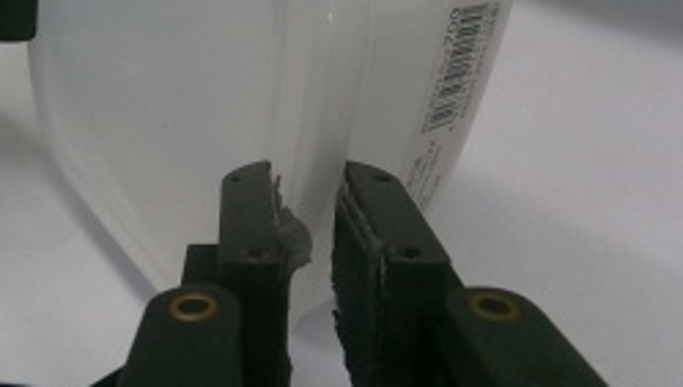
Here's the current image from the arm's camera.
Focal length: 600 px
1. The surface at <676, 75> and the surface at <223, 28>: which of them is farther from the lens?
surface at <676, 75>
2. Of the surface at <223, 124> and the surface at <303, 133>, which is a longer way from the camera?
surface at <223, 124>
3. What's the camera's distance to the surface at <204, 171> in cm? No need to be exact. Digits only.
16
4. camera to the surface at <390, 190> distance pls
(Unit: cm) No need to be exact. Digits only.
10
